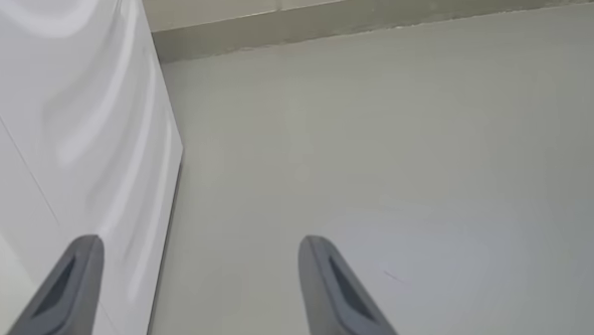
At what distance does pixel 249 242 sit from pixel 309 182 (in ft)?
0.391

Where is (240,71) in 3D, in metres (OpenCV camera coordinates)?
(-0.100, -0.172, 0.888)

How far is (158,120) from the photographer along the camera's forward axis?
0.585m

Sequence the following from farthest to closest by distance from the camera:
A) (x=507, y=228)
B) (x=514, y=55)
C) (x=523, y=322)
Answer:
(x=514, y=55)
(x=507, y=228)
(x=523, y=322)

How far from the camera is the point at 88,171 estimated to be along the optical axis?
37.5cm

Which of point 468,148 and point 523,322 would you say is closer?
point 523,322

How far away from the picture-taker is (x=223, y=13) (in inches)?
34.50

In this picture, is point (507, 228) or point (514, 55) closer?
point (507, 228)

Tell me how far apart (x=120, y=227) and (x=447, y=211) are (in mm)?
352

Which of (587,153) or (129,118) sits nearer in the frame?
(129,118)

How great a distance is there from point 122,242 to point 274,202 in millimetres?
232

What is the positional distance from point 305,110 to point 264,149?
106 millimetres

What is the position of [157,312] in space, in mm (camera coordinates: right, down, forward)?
(-146, 155, 503)

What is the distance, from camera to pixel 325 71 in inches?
33.37

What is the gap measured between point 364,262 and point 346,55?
450 millimetres

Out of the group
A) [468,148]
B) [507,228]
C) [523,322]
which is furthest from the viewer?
[468,148]

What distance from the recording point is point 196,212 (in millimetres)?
616

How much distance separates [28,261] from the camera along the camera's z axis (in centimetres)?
28.1

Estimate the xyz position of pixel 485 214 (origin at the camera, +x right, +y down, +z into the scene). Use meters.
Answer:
(0.194, 0.050, 0.570)

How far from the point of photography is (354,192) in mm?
620

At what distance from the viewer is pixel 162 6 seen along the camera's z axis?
0.933 m

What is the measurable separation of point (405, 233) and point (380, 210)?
43mm

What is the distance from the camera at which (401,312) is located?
1.591 ft
